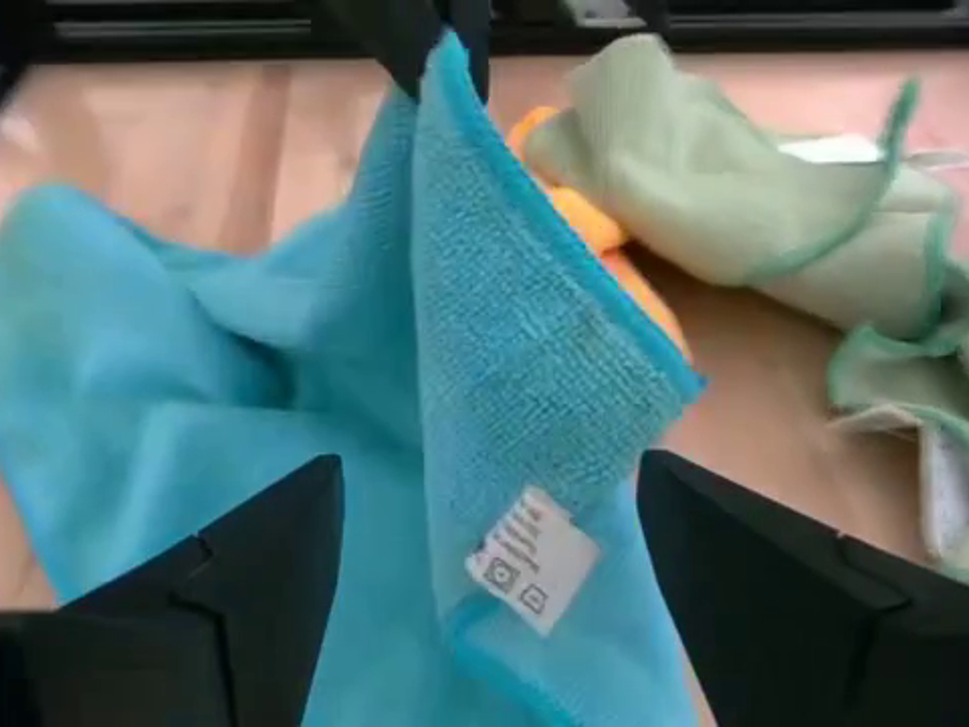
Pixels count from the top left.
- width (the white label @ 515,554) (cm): 2.3
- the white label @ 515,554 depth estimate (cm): 13.6
